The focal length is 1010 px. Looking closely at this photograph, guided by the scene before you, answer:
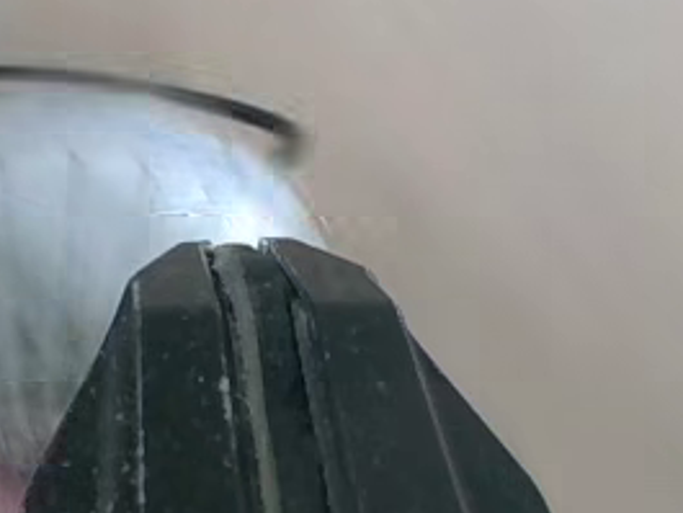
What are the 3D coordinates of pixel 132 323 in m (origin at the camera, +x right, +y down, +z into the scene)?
(-0.015, 0.005, 0.072)

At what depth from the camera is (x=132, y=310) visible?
0.07 m

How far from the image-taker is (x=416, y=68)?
0.45 m

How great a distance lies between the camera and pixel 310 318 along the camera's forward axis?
0.246 feet

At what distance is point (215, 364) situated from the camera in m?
0.07

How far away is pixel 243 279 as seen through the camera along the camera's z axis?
7.9 cm

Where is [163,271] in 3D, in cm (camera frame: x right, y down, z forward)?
(-1.4, 0.1, 8.0)

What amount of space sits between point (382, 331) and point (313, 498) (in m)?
0.02

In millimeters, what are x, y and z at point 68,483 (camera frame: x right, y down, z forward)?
(-17, 14, 62)

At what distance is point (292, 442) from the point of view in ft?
0.21

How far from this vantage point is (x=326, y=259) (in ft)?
0.28

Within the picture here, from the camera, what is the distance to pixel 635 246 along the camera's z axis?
399mm

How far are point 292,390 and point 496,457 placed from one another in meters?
0.01

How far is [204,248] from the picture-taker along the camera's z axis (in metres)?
0.09
